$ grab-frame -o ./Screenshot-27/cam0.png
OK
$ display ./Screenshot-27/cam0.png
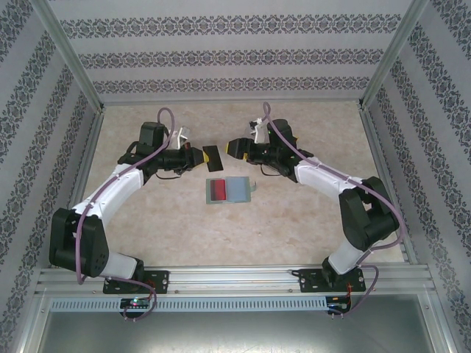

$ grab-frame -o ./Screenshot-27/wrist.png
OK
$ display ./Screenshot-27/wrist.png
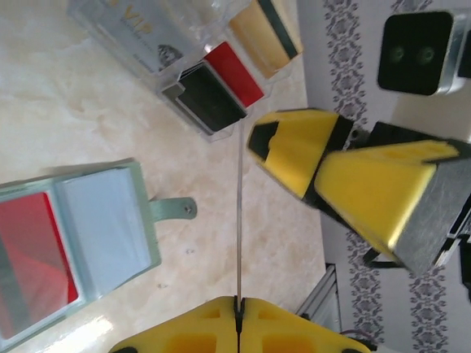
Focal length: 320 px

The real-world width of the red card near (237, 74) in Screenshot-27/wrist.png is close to 27 mm.
